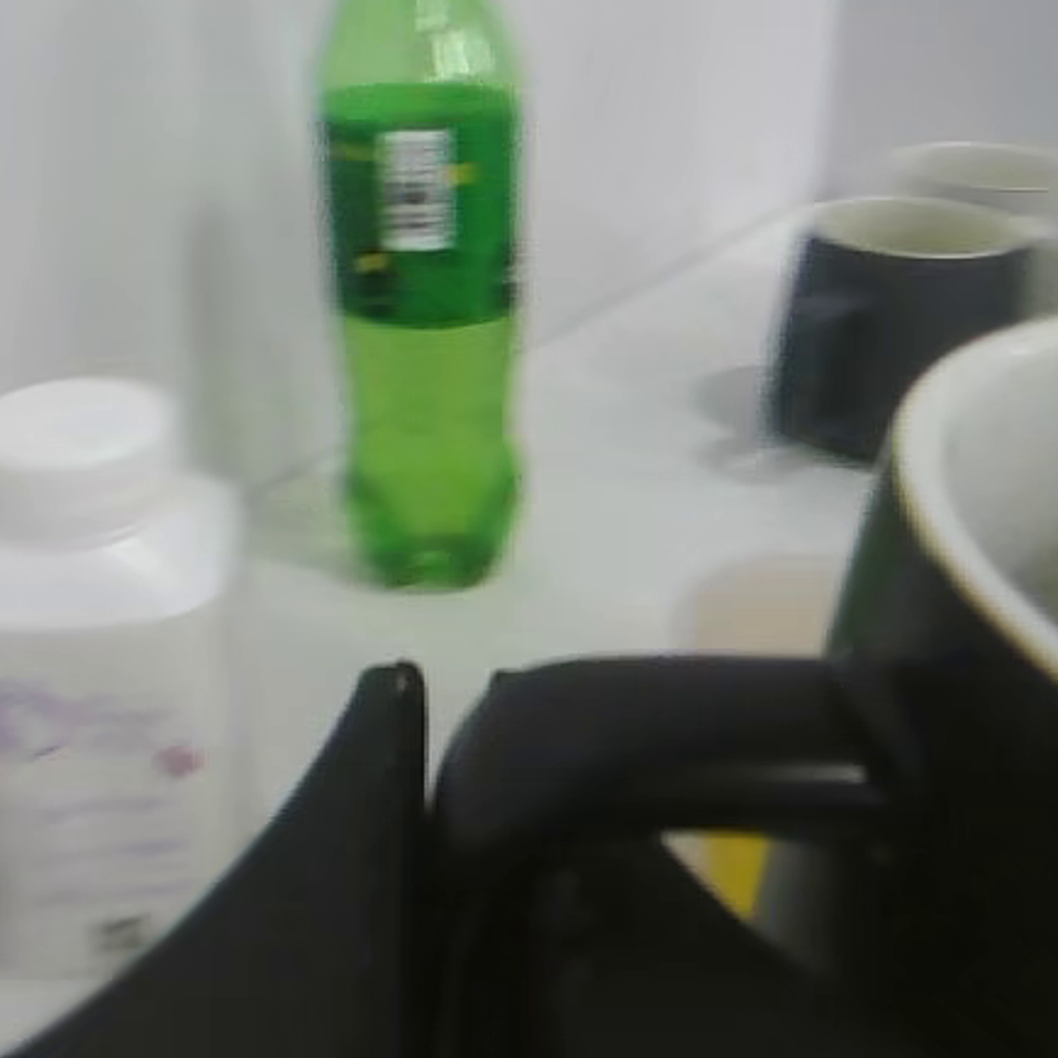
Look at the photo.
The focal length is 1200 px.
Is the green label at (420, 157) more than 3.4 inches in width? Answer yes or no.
No.

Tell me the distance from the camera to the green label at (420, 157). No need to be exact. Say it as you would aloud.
Thirteen inches.

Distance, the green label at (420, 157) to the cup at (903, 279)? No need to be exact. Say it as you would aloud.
Eight inches.

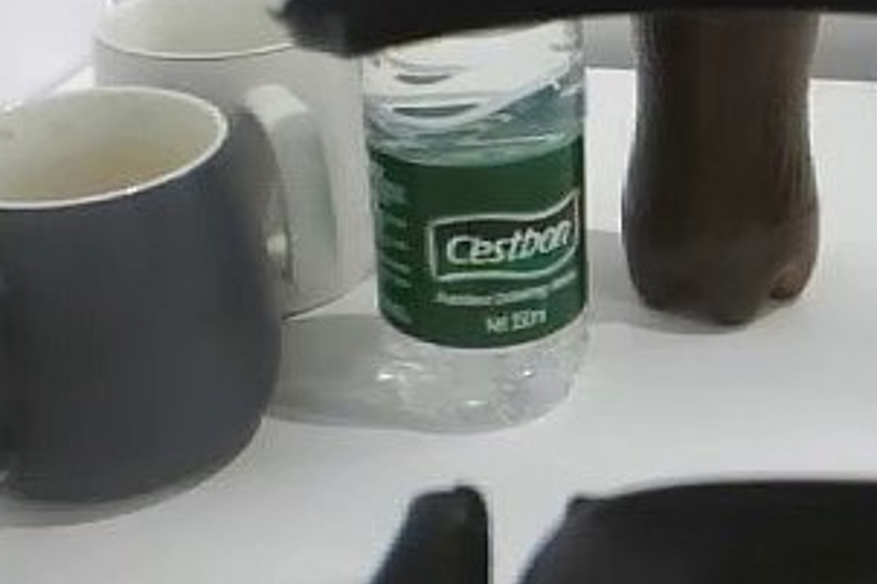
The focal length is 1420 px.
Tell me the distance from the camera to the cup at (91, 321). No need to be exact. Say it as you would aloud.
Thirteen inches.

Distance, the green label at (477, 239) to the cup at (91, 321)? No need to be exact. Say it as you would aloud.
Four inches.

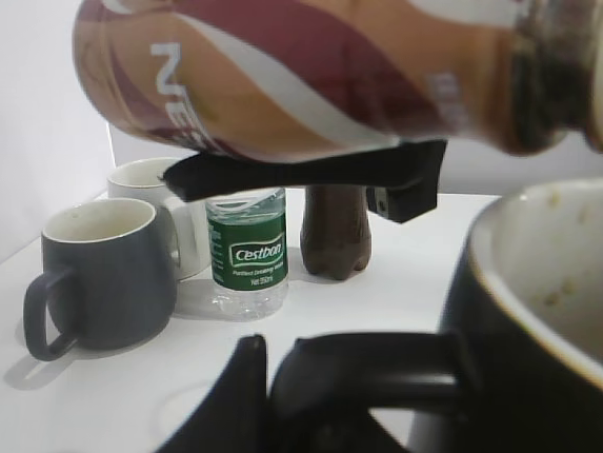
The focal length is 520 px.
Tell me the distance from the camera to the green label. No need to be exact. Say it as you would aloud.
Fourteen inches.

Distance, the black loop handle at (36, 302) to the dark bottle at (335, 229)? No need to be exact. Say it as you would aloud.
Nine inches.

